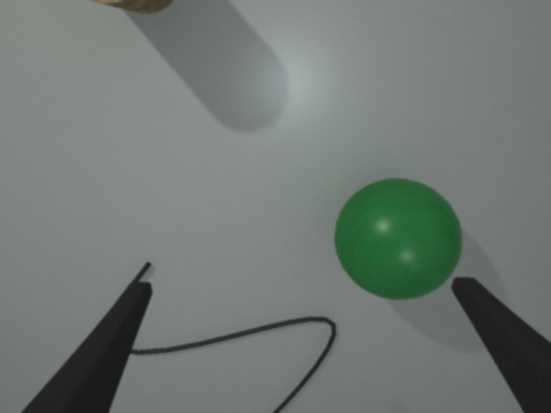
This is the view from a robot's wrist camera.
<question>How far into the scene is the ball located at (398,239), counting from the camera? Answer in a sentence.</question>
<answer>It's 0.164m away.</answer>
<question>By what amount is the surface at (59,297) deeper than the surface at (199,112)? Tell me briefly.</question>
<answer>Around 0.050m deeper.</answer>
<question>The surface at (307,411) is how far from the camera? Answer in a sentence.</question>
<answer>Its depth is about 0.304m.</answer>
